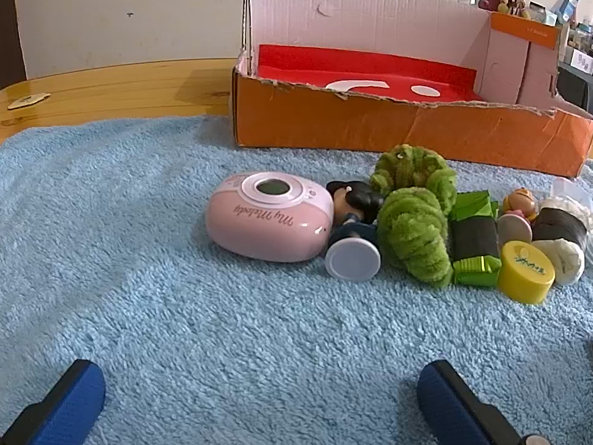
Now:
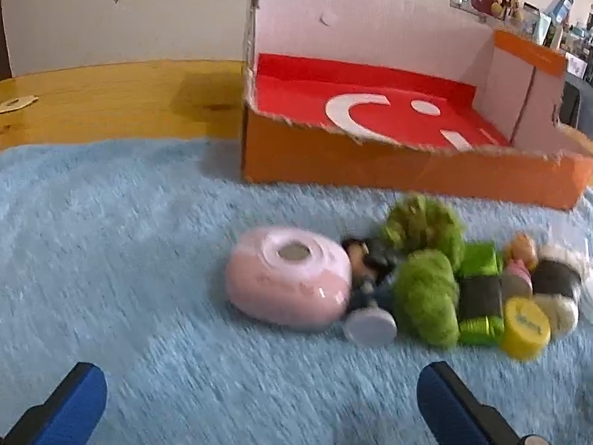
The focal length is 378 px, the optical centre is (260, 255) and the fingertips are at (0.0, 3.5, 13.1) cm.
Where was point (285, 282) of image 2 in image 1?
[263, 212]
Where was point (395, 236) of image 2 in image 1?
[382, 181]
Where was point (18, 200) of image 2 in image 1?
[23, 173]
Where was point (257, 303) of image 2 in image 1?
[235, 236]
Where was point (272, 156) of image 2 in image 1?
[263, 119]
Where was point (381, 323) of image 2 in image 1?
[362, 250]
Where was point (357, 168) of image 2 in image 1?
[347, 129]
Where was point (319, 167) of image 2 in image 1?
[309, 128]
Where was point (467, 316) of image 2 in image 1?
[461, 255]
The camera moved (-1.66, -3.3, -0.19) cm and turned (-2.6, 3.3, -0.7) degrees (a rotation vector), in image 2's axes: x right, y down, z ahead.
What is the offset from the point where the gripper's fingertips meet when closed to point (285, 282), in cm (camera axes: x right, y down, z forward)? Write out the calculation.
Same point in image 1: (263, 212)
Lens distortion: small
Without the rotation = (263, 212) rotated by (2.6, -3.3, 0.7) degrees = (242, 194)
Shift in y = 194 − 282 = -88 px
Pixels from centre = 194 − 255 = -61 px
Depth = (focal length × move down − pixels from centre × move ahead) / shift = (378 × (-3.3) − (-61) × (-0.19)) / (-88) = (-1247.4 − 11.59) / (-88) = -1258.99 / (-88) = 14.3 cm
Right of the camera = (x − centre x) × depth / focal length = (285 − 260) × 14.3 / 378 = 0.9 cm
Down from the camera = (y − centre y) × depth / focal length = (282 − 255) × 14.3 / 378 = 1.0 cm
From the fingertips = (right, down, depth) − fingertips = (0.9, 1.0, 14.3) − (0.0, 3.5, 13.1) = (0.9, -2.5, 1.2) cm
Between the fingers? no
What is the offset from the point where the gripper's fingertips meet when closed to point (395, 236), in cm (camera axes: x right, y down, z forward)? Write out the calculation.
Same point in image 1: (382, 181)
Lens distortion: small
Without the rotation = (382, 181) rotated by (2.6, -3.3, 0.7) degrees = (360, 166)
Shift in y = 166 − 236 = -70 px
Pixels from centre = 166 − 255 = -89 px
Depth = (focal length × move down − pixels from centre × move ahead) / shift = (378 × (-3.3) − (-89) × (-0.19)) / (-70) = (-1247.4 − 16.91) / (-70) = -1264.31 / (-70) = 18.1 cm
Right of the camera ≈ 6.7 cm
Down from the camera ≈ -1.0 cm
From the fingertips = (right, down, depth) − fingertips = (6.7, -1.0, 18.1) − (0.0, 3.5, 13.1) = (6.7, -4.5, 5.0) cm
Between the fingers? no
